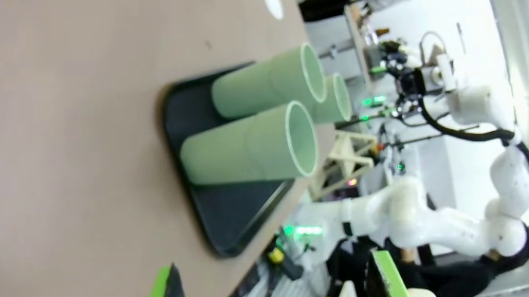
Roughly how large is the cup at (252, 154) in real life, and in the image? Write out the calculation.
Physical span ~ 16.9 cm
Opposite edges: (189, 177), (315, 133)
Apparent span = sqrt((315 - 189)**2 + (177 - 133)**2) = 133 px
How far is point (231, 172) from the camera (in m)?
0.407
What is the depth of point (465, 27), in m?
2.851
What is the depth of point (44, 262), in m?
0.259
